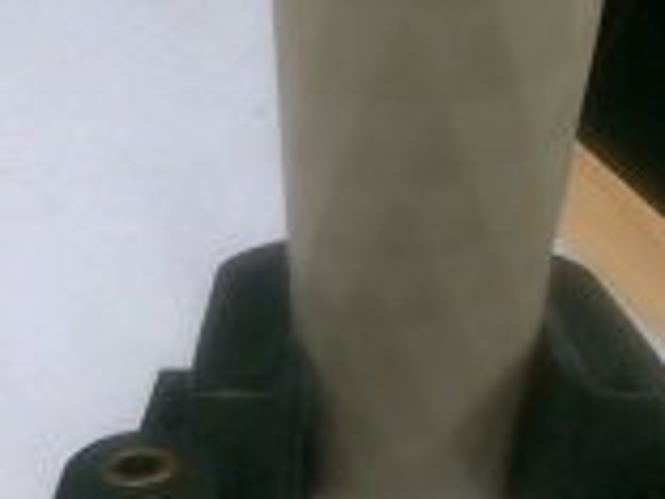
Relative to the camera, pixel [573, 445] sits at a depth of 0.078 meters.
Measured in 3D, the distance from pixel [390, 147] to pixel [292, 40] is 0.011 meters.
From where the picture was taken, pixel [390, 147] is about 0.070 meters away.
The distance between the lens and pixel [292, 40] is 0.071 meters.
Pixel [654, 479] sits 0.077 meters from the camera.
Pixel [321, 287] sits 0.081 meters from the camera.
